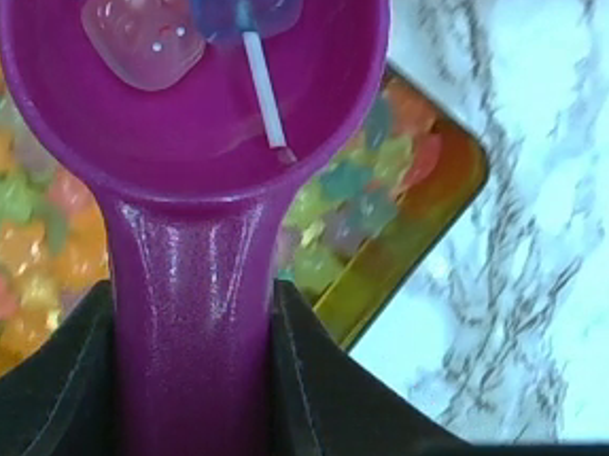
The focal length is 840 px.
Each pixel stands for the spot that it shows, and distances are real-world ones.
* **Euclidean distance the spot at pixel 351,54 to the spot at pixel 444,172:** 0.196 metres.
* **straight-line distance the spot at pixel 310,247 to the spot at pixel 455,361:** 0.092 metres.
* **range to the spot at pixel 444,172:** 0.318 metres.
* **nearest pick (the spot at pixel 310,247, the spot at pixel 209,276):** The spot at pixel 209,276.
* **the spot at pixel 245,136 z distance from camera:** 0.131 metres.
